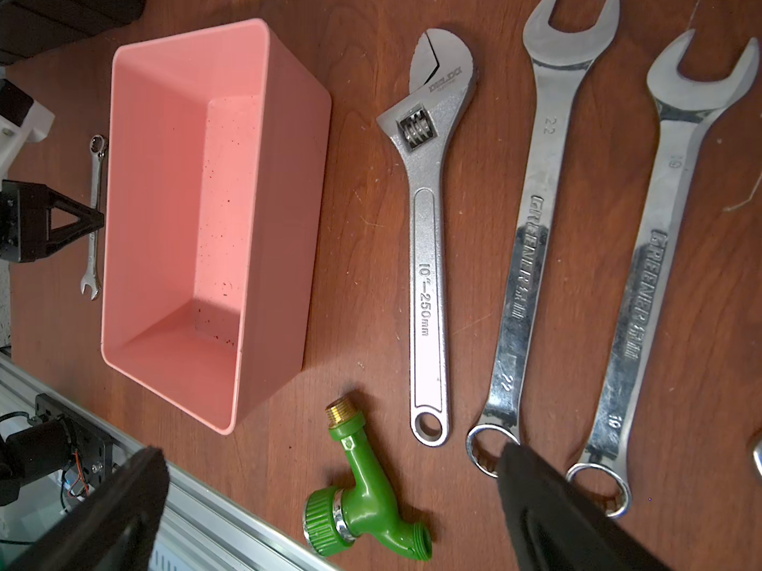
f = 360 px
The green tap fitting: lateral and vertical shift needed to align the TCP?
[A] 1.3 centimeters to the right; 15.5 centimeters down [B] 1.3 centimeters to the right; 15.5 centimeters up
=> [A]
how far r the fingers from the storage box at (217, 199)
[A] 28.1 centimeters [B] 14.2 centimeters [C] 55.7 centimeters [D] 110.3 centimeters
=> [A]
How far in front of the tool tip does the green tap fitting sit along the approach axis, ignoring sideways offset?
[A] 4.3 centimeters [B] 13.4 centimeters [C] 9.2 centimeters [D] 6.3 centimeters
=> [C]
